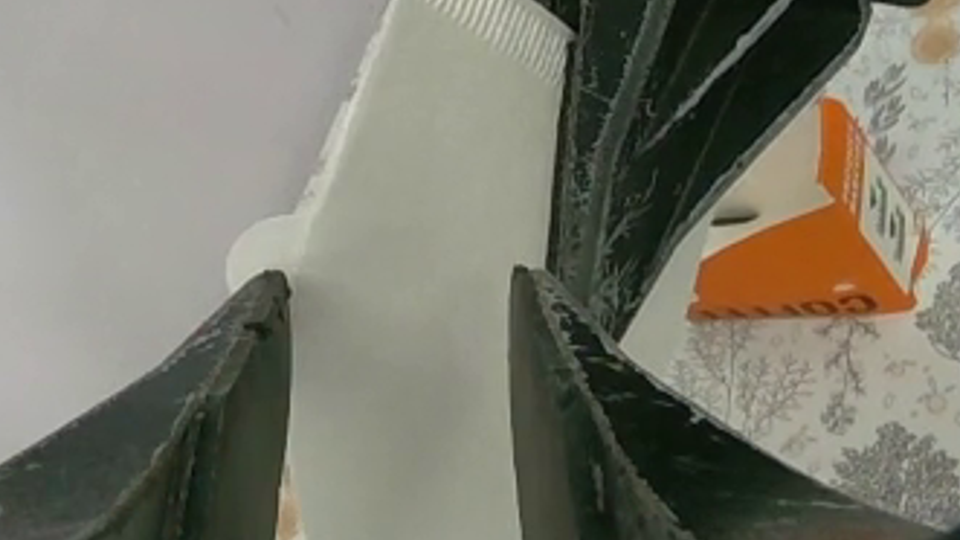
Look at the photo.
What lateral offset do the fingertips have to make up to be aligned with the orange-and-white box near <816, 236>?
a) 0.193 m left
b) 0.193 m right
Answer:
b)
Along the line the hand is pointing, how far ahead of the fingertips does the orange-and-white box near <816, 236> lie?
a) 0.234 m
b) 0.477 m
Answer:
a)
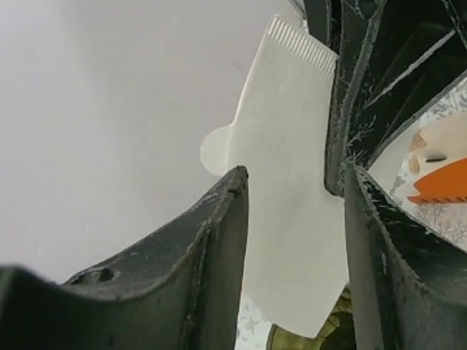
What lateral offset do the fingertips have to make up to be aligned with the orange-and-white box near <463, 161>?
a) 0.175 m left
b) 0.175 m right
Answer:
b)
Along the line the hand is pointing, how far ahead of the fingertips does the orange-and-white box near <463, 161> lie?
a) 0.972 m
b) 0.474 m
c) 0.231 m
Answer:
c)
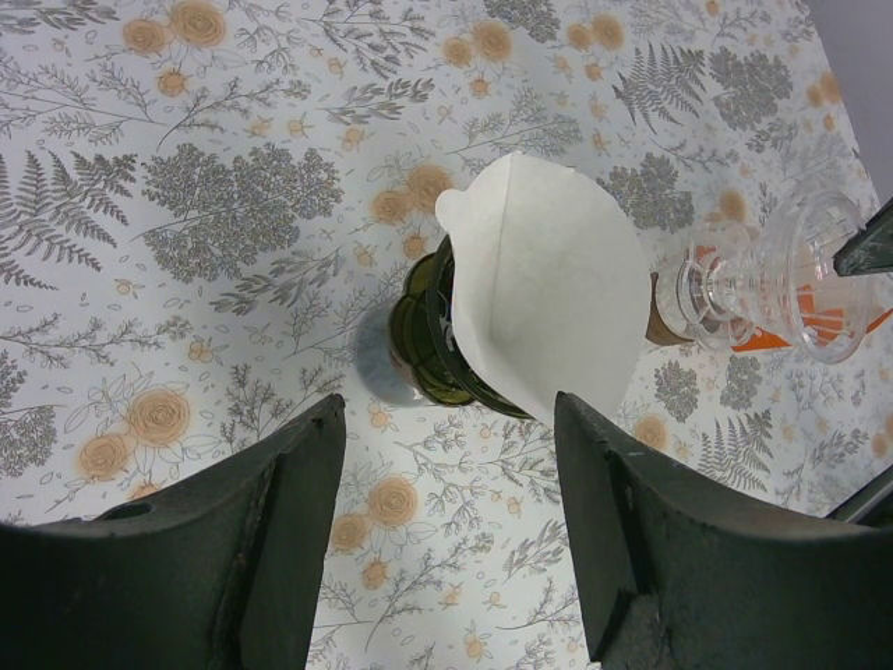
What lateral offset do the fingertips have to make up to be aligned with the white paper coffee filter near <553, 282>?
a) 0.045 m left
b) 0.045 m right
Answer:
b)
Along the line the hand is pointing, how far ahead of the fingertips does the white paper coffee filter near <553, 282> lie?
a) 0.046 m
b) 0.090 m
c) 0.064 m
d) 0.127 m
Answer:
b)
